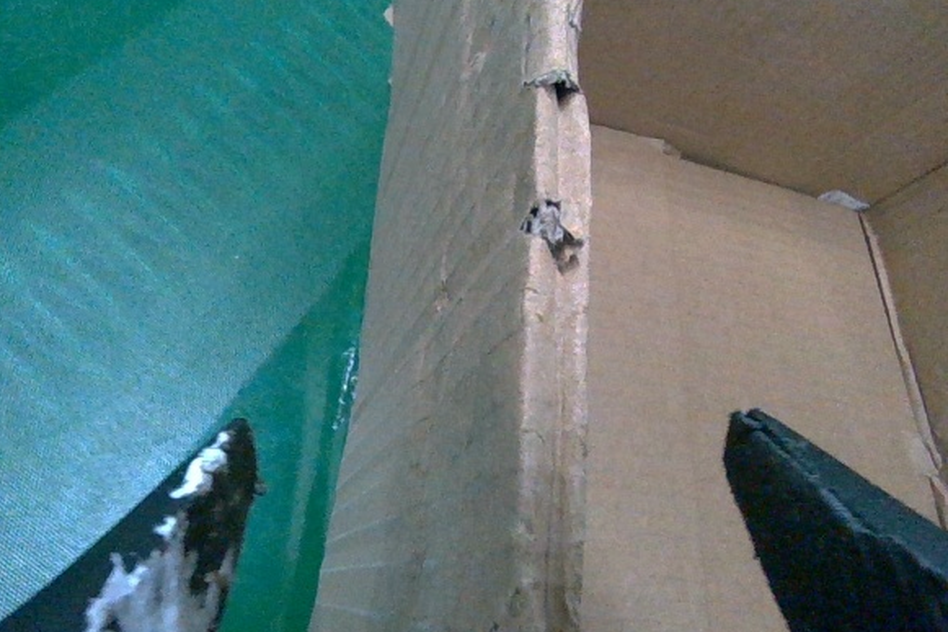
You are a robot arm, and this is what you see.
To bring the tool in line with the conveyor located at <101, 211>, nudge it left.
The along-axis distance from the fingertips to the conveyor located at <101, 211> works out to 17.5 cm.
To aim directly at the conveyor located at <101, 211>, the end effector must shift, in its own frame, down.
